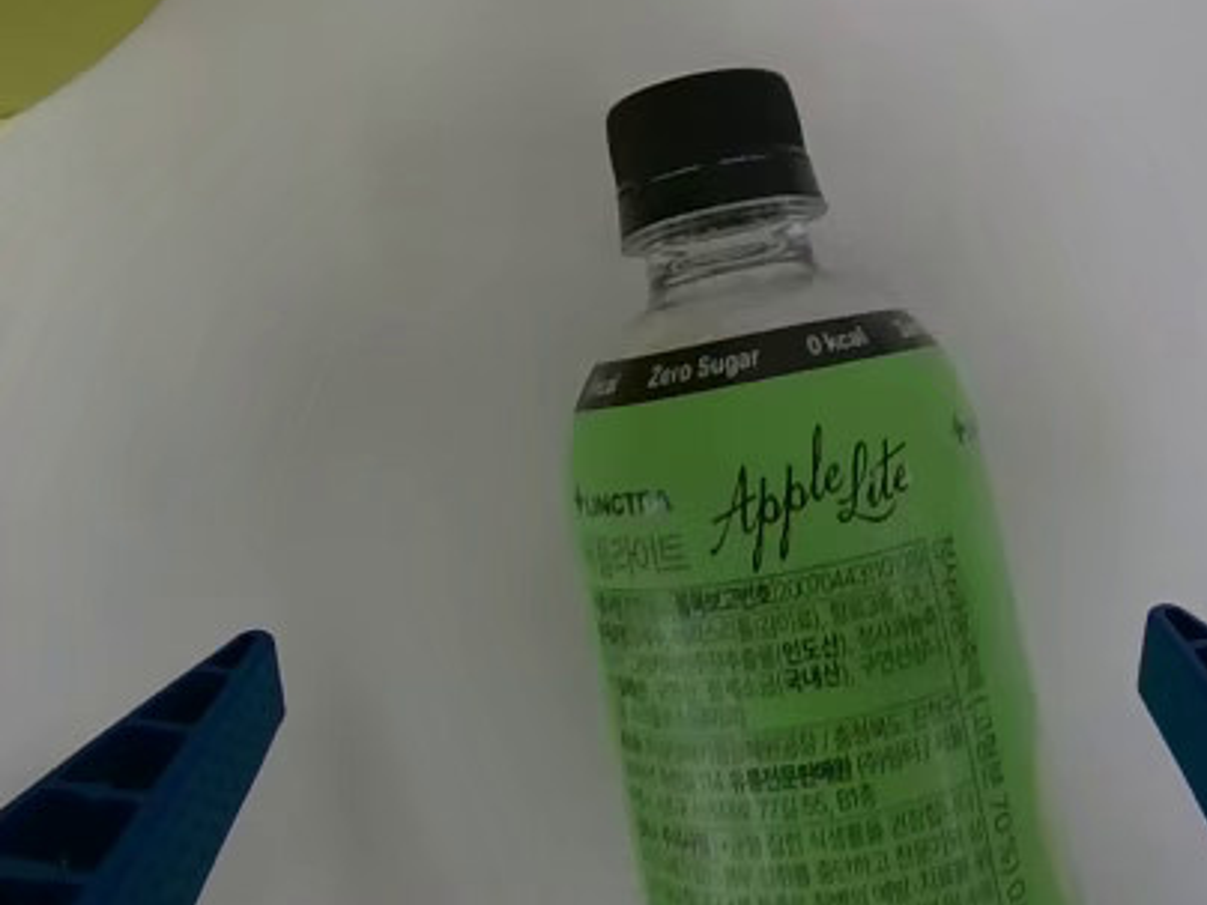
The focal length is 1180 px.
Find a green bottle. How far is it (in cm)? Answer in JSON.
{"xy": [823, 760], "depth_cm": 14.7}
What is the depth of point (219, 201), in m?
0.214
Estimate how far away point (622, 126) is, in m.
0.174
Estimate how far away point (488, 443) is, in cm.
21.3
